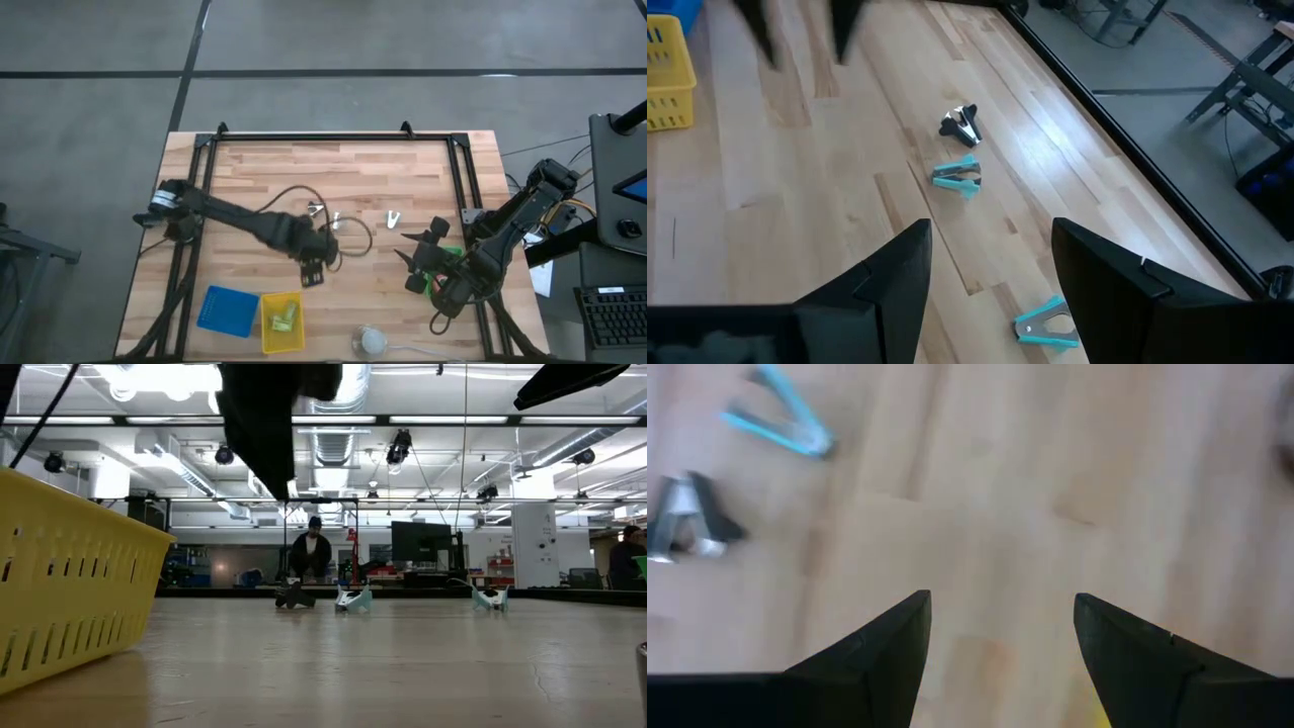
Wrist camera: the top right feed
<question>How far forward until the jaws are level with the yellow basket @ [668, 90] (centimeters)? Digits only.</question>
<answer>19.0</answer>
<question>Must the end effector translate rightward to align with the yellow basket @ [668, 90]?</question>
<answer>No</answer>
